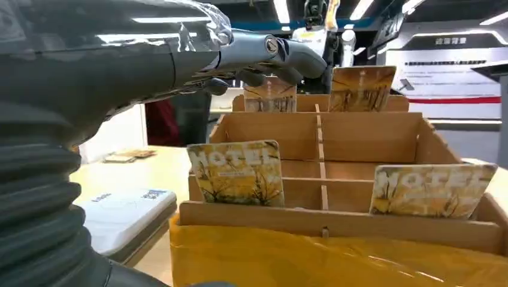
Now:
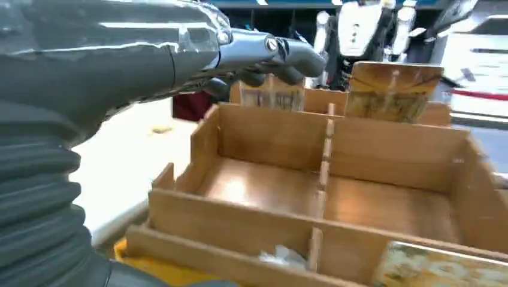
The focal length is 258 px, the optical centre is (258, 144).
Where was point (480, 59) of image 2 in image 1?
[414, 70]
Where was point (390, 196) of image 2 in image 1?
[373, 169]
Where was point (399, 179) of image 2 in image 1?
[377, 156]
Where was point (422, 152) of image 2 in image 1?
[390, 132]
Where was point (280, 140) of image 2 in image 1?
[280, 137]
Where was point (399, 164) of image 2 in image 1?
[375, 144]
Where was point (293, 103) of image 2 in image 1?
[287, 106]
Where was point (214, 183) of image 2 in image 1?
hidden
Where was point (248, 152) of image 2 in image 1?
hidden
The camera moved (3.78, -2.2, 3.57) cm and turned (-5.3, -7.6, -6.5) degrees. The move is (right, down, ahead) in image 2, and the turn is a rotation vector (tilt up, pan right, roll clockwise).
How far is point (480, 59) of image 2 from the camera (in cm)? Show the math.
Same point in image 1: (414, 70)
Lens distortion: small
Corrected for the turn = (414, 70) rotated by (5.3, 7.6, 6.5) degrees = (481, 57)
Parallax in y = 57 − 59 = -2 px, too small to triangulate
Depth ≈ 363.2 cm
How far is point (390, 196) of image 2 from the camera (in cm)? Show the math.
Same point in image 1: (373, 169)
Lens distortion: small
Corrected for the turn = (373, 169) rotated by (5.3, 7.6, 6.5) degrees = (413, 162)
Parallax in y = 162 − 196 = -34 px
Pixels from centre = 162 − 144 = 18 px
Depth = (focal length × move down − pixels from centre × move ahead) ÷ parallax = (258 × (-2.2) − 18 × 3.57) ÷ (-34) = (-567.6 − 64.26) ÷ (-34) = -631.86 ÷ (-34) = 18.6 cm
